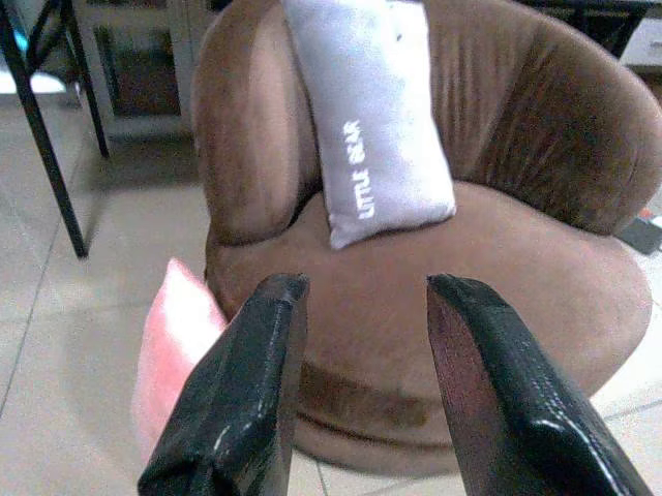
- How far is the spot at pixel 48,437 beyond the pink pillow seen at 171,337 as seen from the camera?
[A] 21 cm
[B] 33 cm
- [A] 21 cm
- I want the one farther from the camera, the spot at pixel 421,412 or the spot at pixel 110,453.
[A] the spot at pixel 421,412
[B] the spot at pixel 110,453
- [B] the spot at pixel 110,453
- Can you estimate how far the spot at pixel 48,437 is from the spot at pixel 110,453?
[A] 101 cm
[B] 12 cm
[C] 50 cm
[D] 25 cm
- [B] 12 cm
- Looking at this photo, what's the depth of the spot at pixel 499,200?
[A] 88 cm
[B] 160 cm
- [A] 88 cm
